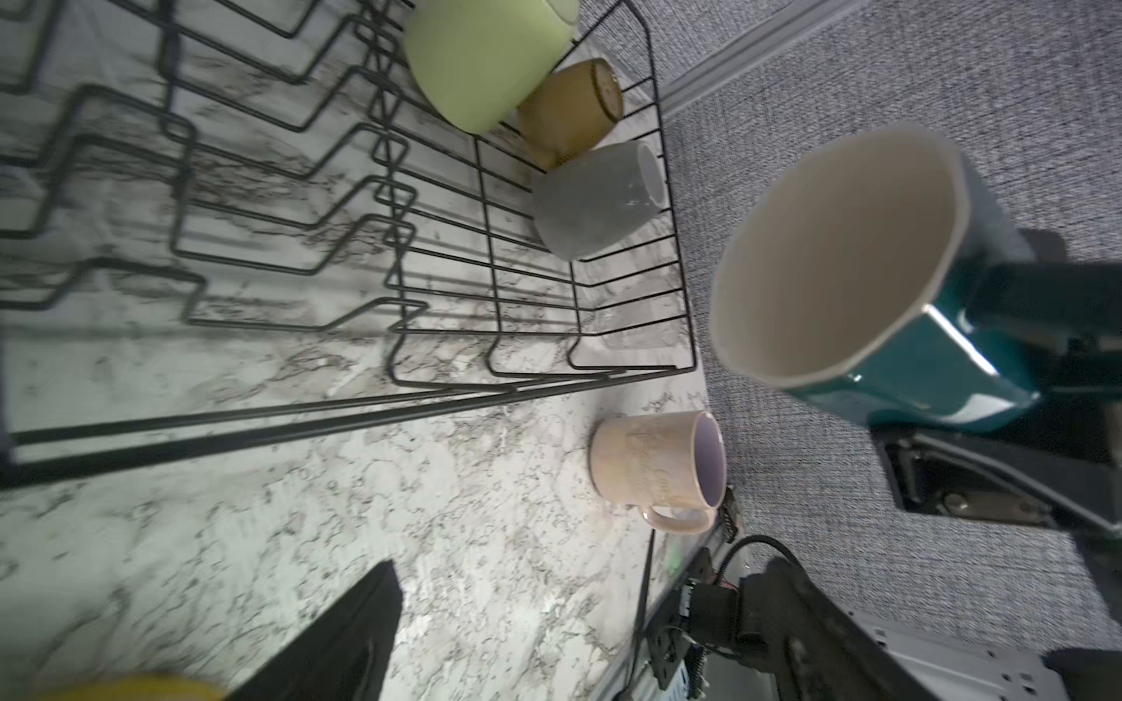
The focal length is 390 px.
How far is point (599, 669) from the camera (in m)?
0.38
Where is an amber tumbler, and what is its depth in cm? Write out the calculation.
Pixel: (570, 110)
Edges: (522, 137), (619, 85)
Size in pixels = √((619 - 522)² + (137 - 85)²) = 110 px
True size ≈ 9.6 cm
Depth = focal length × true size / size in pixels = 390 × 9.6 / 110 = 34.0 cm
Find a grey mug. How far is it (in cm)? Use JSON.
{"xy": [598, 200], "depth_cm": 32.9}
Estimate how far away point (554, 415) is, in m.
0.38
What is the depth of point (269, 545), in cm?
19.7
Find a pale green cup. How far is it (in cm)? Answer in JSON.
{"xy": [480, 60], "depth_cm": 25.5}
